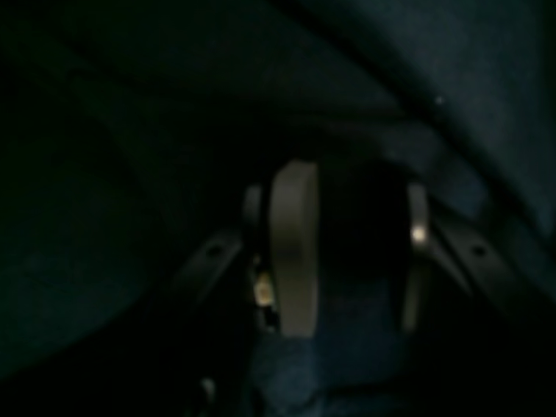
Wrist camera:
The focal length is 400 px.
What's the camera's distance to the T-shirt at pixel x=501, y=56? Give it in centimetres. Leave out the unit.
10.4
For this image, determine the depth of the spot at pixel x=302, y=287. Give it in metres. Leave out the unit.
0.092
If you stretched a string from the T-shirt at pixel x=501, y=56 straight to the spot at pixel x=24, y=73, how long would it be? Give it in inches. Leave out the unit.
5.1
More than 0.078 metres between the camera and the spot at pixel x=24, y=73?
yep
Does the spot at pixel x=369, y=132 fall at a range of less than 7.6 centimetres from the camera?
nope
